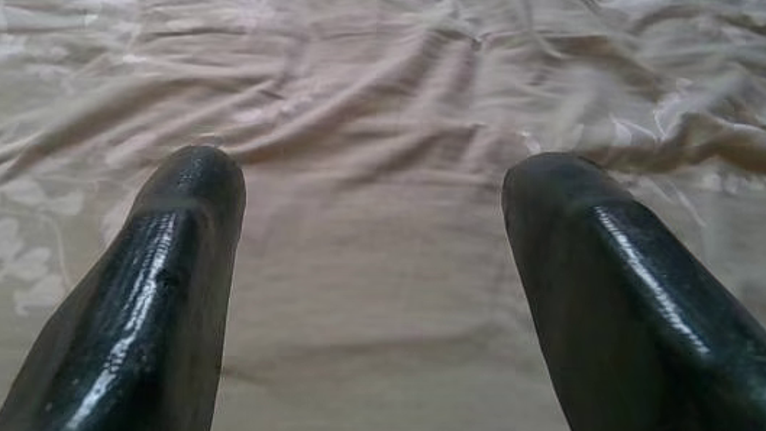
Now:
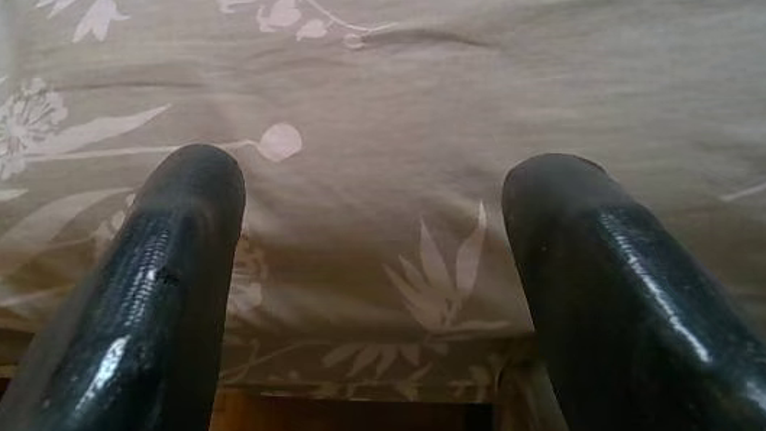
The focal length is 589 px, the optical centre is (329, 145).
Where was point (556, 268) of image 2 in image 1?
on the gripper
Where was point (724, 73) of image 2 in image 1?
out of view
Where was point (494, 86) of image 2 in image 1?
[258, 430]
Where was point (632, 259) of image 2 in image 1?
on the gripper
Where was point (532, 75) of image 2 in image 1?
[292, 421]
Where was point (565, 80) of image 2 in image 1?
[320, 429]
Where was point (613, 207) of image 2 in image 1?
on the gripper
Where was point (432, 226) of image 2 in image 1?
out of view
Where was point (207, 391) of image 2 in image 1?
on the gripper
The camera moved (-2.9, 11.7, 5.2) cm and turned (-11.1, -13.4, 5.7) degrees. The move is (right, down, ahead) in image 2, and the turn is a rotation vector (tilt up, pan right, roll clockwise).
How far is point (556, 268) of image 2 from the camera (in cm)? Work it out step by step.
Match in image 1: it moves with the camera, so can't triangulate
Estimated depth: about 8.1 cm
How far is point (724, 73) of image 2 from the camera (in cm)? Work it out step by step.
Match in image 1: out of view, so can't triangulate
Estimated depth: about 26.2 cm
